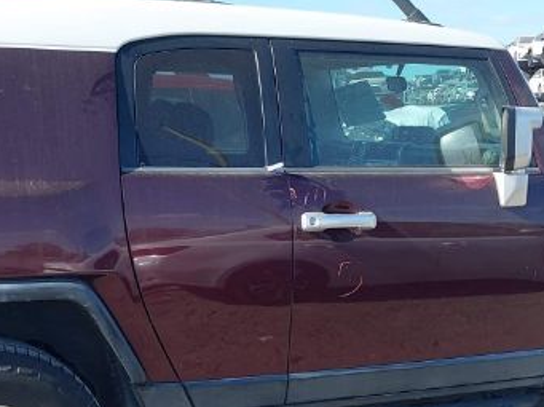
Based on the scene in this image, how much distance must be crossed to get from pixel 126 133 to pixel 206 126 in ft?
1.00

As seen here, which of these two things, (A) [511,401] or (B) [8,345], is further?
(A) [511,401]

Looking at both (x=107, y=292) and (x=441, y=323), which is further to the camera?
(x=441, y=323)

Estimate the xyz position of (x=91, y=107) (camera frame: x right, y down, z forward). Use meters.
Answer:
(-0.59, -0.31, 3.14)

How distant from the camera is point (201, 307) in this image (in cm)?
322

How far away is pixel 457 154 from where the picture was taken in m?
3.85

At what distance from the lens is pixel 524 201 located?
3787 millimetres

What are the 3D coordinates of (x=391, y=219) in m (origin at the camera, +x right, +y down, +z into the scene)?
(0.43, 0.06, 3.53)

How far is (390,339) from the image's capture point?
359cm

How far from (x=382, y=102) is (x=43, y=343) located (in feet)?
5.13

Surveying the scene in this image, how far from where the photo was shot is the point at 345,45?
3663 millimetres

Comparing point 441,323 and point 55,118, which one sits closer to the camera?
point 55,118

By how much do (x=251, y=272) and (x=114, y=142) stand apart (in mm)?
632

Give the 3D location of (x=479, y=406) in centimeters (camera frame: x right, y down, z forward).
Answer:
(82, 81, 391)

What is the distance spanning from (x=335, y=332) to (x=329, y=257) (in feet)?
0.92

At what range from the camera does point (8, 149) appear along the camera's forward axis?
2999mm

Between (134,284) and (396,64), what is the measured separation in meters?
1.40

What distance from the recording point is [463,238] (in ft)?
12.0

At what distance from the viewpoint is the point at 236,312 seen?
328cm

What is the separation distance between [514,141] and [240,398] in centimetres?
138

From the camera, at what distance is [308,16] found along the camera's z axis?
3.72 metres
